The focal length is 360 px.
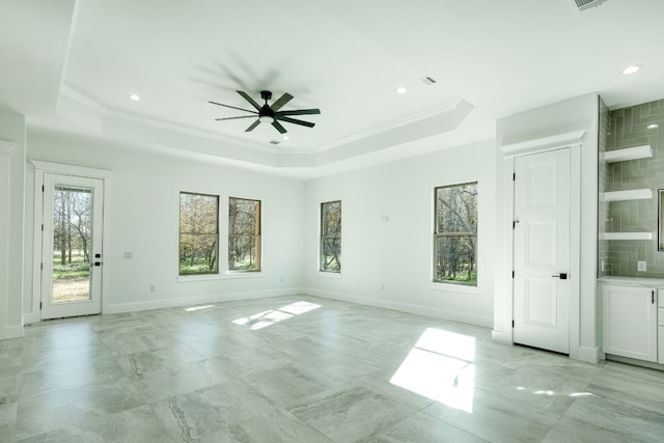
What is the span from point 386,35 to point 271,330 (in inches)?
159

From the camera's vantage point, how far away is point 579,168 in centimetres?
403

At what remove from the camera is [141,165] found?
6.70m

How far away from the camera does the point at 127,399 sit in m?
2.90

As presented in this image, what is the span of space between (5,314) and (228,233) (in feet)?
12.7

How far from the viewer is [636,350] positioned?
3.74 metres

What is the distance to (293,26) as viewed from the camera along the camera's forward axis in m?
3.28

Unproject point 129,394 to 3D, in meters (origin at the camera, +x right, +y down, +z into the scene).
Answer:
(-1.67, 1.43, 3.00)

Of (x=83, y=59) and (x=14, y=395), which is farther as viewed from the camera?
(x=83, y=59)

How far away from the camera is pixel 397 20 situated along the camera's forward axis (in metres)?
2.70

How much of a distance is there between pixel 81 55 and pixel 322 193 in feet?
18.0

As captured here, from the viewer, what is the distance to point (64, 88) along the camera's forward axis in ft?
15.3

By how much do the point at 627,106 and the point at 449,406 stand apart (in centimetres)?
404

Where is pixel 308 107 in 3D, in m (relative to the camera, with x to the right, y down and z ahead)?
(-0.34, -1.65, 5.28)

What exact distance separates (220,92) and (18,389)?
371cm

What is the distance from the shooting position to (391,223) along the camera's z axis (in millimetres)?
7062

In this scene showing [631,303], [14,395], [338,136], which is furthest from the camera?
[338,136]

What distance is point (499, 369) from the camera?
3.63 metres

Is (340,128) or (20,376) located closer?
(20,376)

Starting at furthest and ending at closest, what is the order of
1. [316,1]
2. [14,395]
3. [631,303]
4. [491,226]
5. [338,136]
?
[338,136] → [491,226] → [631,303] → [14,395] → [316,1]

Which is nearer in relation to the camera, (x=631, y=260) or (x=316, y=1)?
(x=316, y=1)

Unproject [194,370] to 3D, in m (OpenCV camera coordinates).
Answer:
(-1.34, 1.46, 3.57)

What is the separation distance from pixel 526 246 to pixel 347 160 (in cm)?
368
